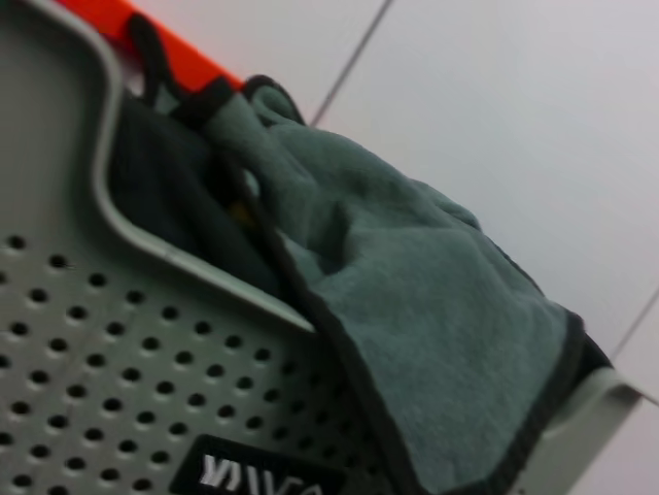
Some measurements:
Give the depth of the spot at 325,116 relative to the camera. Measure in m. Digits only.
0.408
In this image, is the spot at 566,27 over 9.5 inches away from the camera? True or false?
True.
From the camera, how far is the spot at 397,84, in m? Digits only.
0.425
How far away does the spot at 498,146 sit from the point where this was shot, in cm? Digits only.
47.2
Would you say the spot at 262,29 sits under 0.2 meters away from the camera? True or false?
False.
